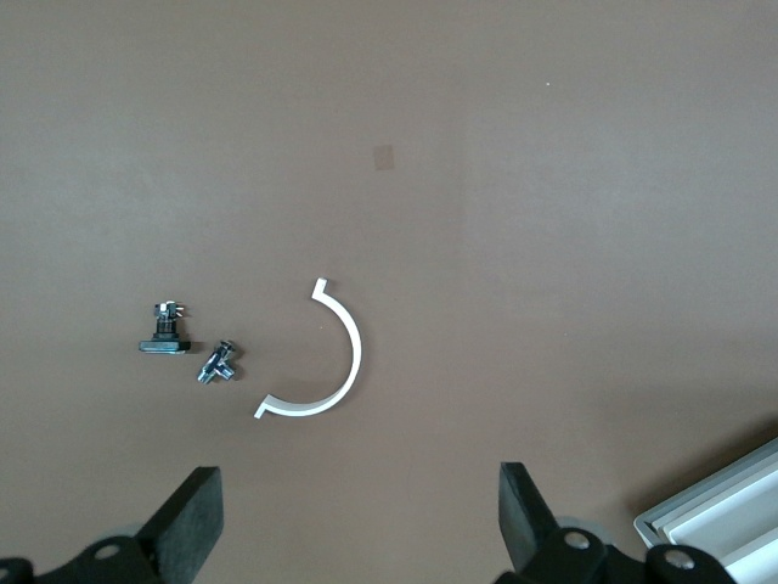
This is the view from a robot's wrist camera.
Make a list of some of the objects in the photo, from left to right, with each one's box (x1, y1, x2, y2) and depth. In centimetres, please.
white curved plastic part: [254, 277, 362, 419]; 60.4 cm
white plastic tray: [635, 439, 778, 584]; 52.5 cm

